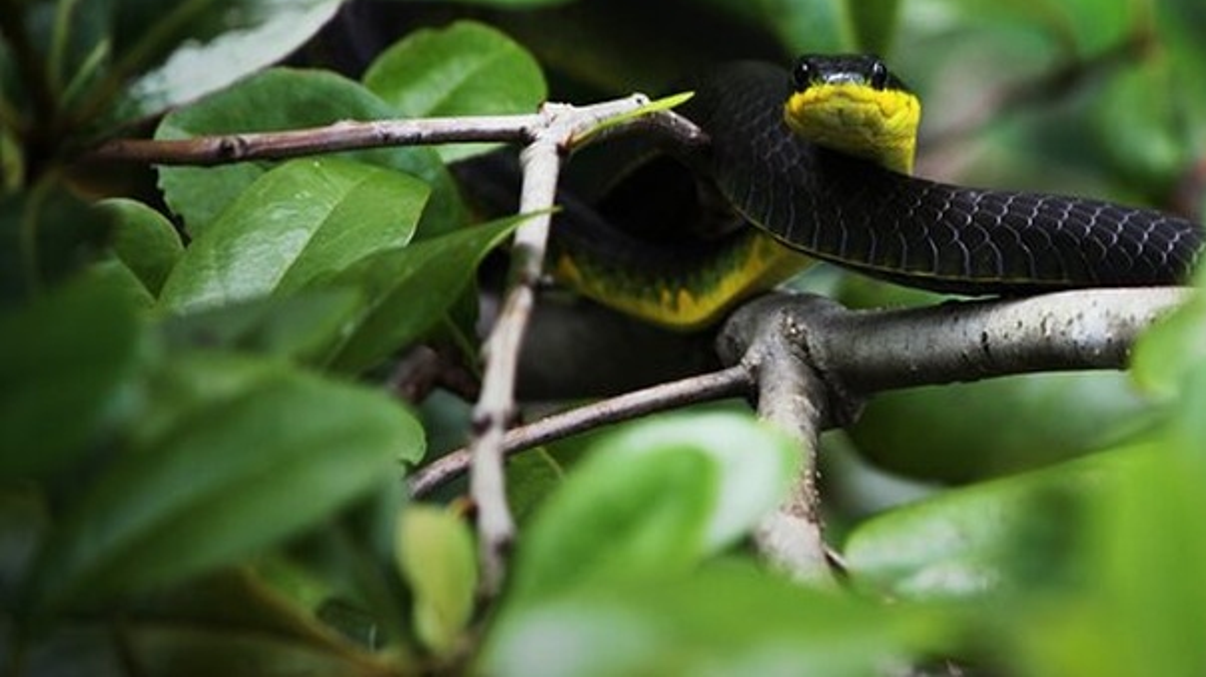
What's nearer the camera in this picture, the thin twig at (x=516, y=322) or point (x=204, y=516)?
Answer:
Point (x=204, y=516).
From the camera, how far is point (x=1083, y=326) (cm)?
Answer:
52.5 centimeters.
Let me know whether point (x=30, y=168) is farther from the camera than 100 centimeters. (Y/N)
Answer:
N.
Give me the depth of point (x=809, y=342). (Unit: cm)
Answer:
57.2 centimeters.
